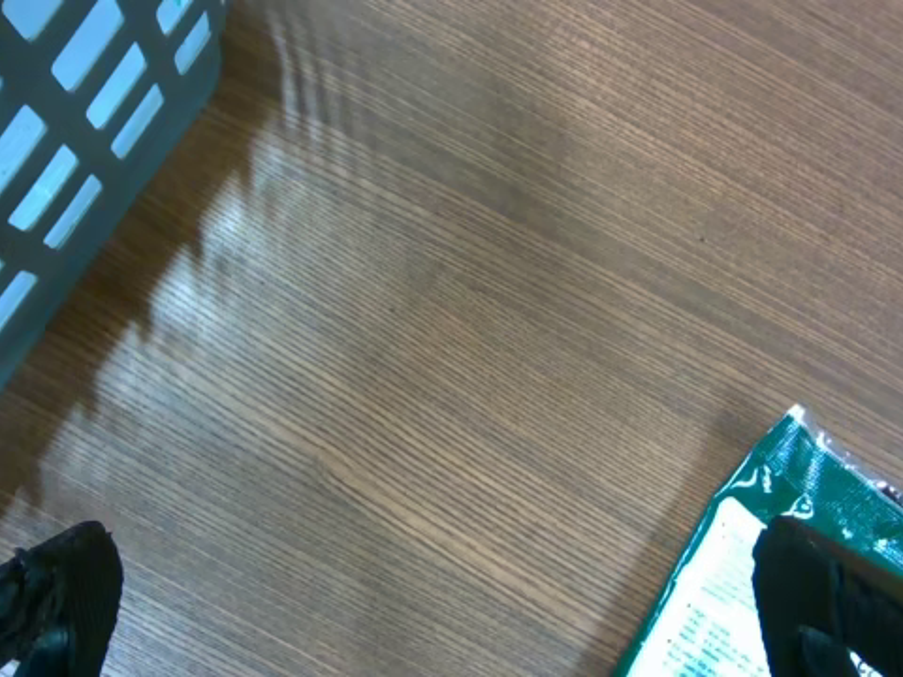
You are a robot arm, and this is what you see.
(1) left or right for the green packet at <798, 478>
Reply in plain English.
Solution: To line up with the green packet at <798, 478>, the gripper must shift right.
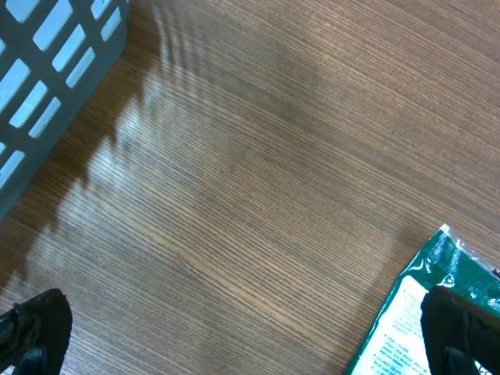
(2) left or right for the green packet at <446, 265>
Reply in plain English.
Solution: To line up with the green packet at <446, 265>, the gripper must shift right.
